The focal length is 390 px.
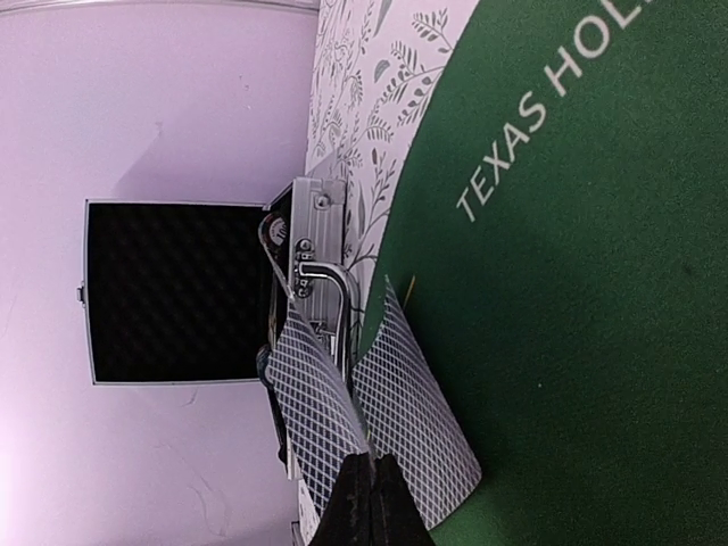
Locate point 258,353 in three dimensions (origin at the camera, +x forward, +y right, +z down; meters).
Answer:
(0.402, -0.115, 0.088)

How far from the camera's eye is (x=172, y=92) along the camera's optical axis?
0.40 m

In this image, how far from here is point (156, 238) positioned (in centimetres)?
37.7

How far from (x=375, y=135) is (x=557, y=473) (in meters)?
0.17

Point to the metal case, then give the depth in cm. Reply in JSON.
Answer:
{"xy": [182, 290], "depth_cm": 39.5}

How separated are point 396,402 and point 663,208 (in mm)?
102

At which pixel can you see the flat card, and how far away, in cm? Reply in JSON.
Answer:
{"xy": [415, 410], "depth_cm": 11.9}

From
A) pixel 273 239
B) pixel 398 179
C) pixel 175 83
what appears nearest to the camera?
pixel 398 179

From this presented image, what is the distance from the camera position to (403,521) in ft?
0.20

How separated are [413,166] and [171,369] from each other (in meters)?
0.37

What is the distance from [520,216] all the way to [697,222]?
0.149 ft

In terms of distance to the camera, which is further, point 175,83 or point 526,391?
point 175,83

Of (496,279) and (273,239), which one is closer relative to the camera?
(496,279)

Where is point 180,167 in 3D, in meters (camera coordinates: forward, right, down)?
(0.409, -0.217, -0.121)

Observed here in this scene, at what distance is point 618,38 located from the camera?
0.178ft

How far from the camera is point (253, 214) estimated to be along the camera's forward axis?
41.9 centimetres

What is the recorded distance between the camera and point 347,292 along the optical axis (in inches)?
8.10

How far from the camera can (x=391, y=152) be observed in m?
0.17

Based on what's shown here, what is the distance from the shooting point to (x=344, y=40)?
261mm
